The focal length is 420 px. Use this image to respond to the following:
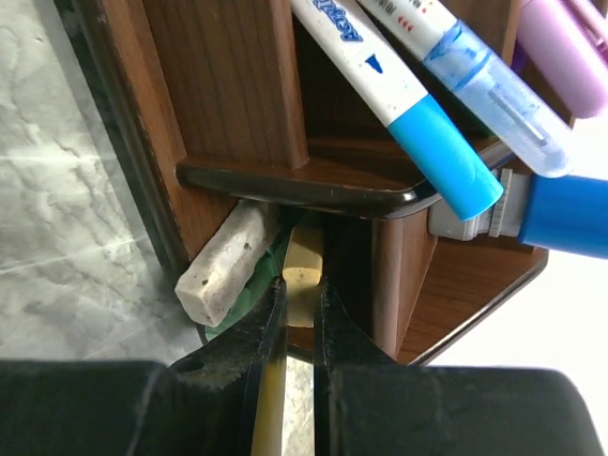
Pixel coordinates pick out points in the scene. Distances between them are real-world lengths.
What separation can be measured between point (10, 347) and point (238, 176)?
0.250 feet

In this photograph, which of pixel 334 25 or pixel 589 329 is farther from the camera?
pixel 589 329

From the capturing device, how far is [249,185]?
124mm

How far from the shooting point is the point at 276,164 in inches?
4.81

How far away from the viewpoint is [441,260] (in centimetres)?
19.7

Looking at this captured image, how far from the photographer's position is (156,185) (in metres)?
0.130

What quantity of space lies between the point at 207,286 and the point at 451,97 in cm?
9.3

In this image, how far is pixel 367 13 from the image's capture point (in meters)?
0.100

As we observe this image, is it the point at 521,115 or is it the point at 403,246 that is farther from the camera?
the point at 403,246

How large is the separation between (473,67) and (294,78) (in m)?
0.043

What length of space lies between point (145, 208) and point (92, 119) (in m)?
0.035

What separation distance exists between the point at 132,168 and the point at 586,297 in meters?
0.595

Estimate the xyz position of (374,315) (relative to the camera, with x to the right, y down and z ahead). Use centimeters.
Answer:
(2.3, 2.9, 13.9)

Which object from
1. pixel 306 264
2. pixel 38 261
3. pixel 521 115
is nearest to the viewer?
pixel 521 115

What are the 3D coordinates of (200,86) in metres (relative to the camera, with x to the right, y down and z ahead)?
(-0.029, -0.039, 0.118)

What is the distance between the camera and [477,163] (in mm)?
100

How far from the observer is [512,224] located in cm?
14.9

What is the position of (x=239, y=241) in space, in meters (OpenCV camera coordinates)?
(-0.023, 0.005, 0.153)

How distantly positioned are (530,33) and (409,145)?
55 mm

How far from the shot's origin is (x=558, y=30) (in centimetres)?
11.5

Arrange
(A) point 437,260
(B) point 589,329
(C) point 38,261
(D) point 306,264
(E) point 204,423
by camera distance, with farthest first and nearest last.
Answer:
(B) point 589,329
(A) point 437,260
(D) point 306,264
(C) point 38,261
(E) point 204,423

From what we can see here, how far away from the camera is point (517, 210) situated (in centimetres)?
14.7

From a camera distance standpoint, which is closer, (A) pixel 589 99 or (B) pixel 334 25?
(B) pixel 334 25
